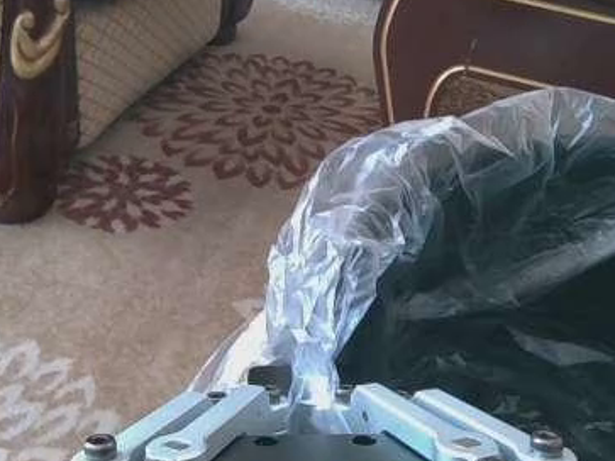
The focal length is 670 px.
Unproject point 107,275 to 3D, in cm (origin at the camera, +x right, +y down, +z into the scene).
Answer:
(-26.9, 6.0, 88.0)

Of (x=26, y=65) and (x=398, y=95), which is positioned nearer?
(x=26, y=65)

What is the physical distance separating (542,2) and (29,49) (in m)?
0.606

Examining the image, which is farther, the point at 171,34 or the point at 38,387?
the point at 171,34

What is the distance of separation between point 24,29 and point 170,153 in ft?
1.348

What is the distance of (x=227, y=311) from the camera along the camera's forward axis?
2.845ft

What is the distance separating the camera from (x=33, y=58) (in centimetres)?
79.5

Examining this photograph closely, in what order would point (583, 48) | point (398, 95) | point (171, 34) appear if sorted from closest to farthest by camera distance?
point (583, 48)
point (398, 95)
point (171, 34)

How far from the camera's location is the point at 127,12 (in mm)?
1039

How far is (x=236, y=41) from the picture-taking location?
1627 mm

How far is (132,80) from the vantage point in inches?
44.80

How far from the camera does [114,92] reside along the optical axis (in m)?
1.083

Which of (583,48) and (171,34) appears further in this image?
(171,34)

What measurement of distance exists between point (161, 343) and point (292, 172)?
1.556 ft

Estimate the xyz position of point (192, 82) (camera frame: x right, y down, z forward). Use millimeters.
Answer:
(-246, -314, 1401)

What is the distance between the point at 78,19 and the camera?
909 mm

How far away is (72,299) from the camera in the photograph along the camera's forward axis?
83.2 centimetres

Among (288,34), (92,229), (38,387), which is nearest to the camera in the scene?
(38,387)

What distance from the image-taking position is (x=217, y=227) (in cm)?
100.8

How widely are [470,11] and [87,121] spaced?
1.918ft

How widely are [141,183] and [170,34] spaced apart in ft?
1.100

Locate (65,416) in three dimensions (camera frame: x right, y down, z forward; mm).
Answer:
(-257, 197, 692)

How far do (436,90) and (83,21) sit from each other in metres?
0.496
